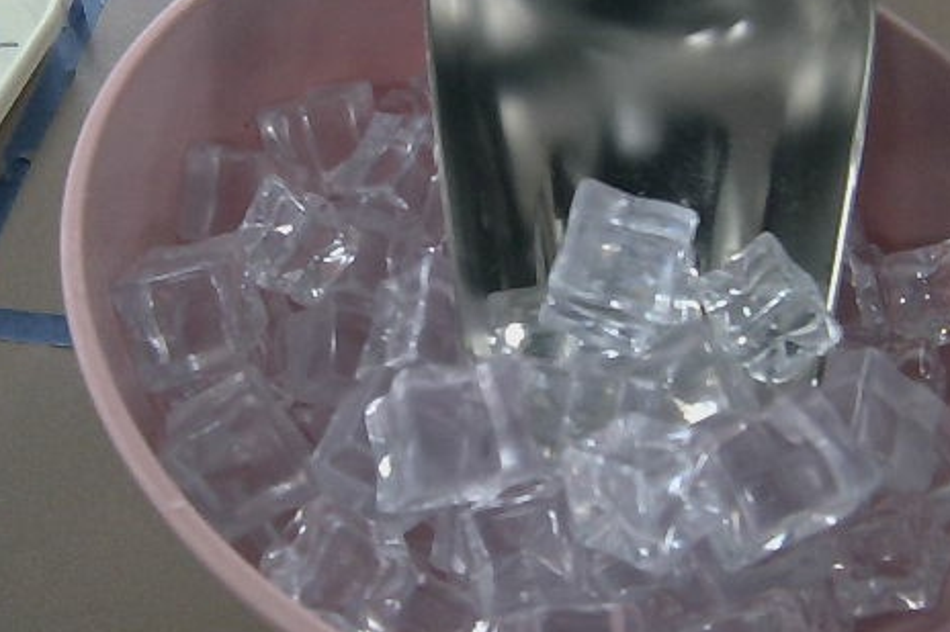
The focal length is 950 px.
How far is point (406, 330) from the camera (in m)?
0.193
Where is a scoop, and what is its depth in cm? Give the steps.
Position in the image: (650, 5)
Opposite edges: (432, 77), (874, 28)
Span in pixels = √((874 − 432)² + (77 − 28)²) = 445 px
Physical span ≈ 9.1 cm
Distance from the camera = focal length × physical span / span in pixels = 950 × 9.1 / 445 = 19.4 cm
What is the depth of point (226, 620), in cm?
22.5
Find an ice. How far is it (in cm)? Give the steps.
Position in the image: (187, 307)
Opposite edges: (167, 245), (213, 375)
Span in pixels = √((213 − 167)² + (375 − 245)²) = 138 px
Physical span ≈ 2.8 cm
Distance from the camera = focal length × physical span / span in pixels = 950 × 2.8 / 138 = 19.3 cm
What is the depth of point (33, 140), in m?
0.302
